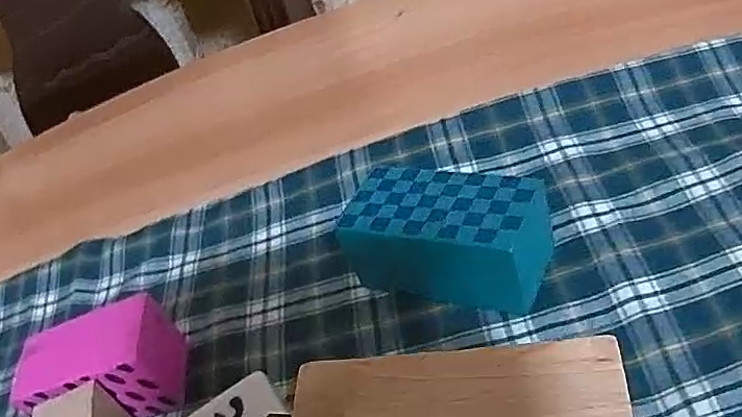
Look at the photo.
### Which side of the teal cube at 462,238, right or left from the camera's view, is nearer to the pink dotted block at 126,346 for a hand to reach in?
left

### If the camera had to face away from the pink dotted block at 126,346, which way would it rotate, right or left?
right

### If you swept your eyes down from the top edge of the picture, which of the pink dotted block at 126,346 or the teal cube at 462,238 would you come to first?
the teal cube

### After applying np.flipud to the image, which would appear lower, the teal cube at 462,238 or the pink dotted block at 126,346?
the teal cube

